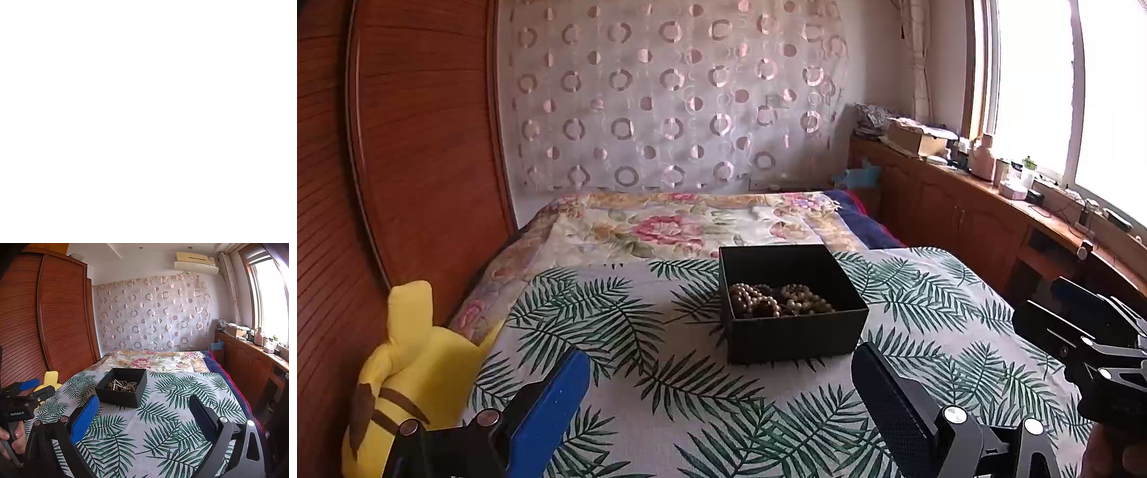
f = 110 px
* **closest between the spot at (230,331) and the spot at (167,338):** the spot at (230,331)
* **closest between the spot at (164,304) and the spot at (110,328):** the spot at (164,304)
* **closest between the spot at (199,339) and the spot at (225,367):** the spot at (225,367)
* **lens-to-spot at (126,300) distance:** 189 cm
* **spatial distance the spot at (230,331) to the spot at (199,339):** 70 cm
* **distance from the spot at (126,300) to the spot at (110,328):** 68 cm
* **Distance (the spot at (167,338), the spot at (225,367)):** 121 cm
